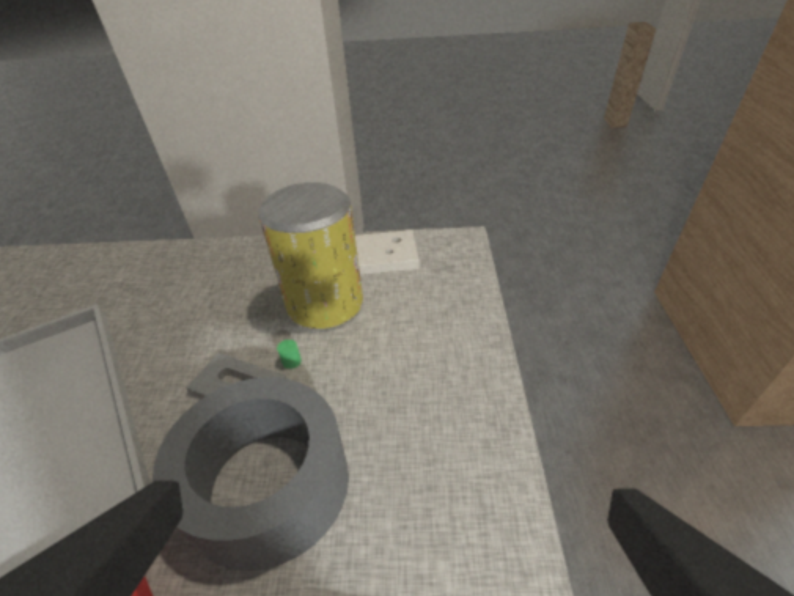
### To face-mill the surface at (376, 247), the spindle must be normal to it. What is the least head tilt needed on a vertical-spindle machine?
0°

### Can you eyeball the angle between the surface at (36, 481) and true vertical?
90°

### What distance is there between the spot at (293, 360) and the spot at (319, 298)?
2 inches

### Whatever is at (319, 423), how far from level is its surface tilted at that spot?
0°

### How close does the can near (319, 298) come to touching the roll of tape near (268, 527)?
4 inches

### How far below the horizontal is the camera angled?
40°

